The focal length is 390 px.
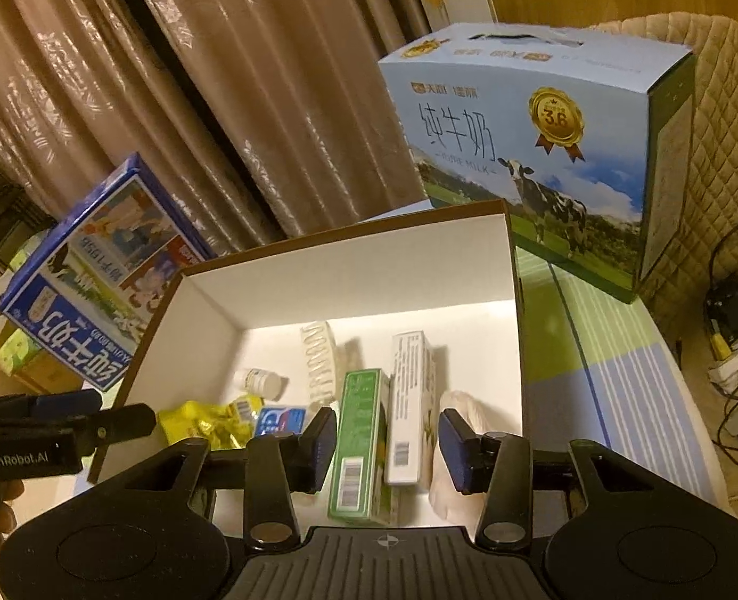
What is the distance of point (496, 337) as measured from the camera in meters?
0.340

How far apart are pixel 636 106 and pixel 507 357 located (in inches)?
8.88

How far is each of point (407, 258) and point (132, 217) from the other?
34.1 cm

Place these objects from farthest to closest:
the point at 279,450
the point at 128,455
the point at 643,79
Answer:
the point at 128,455 → the point at 643,79 → the point at 279,450

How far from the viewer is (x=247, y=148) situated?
129.7 cm

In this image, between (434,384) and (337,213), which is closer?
(434,384)

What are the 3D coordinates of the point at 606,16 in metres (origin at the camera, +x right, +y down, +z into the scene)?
(0.263, -0.331, 0.308)

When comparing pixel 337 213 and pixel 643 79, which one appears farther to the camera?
pixel 337 213

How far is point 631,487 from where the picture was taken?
0.209ft

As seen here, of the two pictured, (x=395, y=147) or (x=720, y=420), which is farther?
(x=395, y=147)

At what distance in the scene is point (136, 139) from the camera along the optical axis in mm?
1234

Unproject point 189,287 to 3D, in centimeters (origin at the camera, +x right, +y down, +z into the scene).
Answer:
(-20.1, -1.6, 41.6)

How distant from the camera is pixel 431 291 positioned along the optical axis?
36.4 centimetres

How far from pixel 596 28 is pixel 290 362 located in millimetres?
503

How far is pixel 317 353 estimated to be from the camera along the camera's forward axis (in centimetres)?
35.1

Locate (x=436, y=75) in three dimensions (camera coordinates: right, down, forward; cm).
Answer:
(5.7, -19.9, 30.9)

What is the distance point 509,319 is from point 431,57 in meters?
0.250

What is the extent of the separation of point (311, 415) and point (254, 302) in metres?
0.161

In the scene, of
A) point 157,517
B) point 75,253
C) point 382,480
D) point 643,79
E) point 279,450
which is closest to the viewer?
point 157,517

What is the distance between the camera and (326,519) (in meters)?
0.289

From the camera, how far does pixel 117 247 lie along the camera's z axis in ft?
1.407

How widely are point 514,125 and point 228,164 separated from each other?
1318 mm

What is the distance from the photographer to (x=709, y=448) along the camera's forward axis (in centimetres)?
20.1
